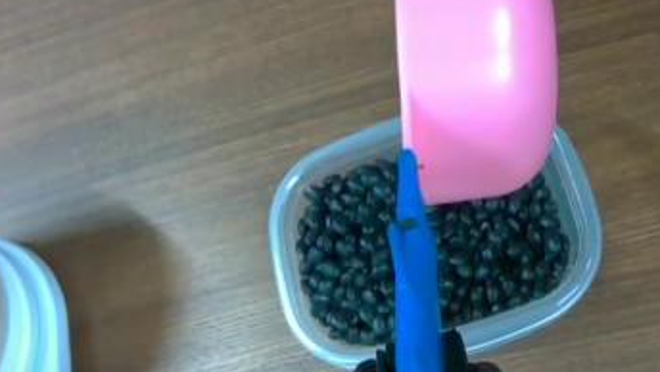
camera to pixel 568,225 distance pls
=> approx. 31.8 cm
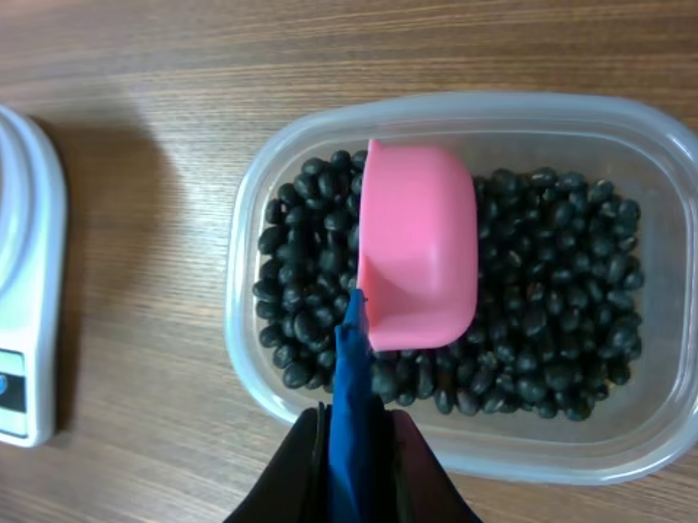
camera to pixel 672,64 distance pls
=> approx. 19.2 cm
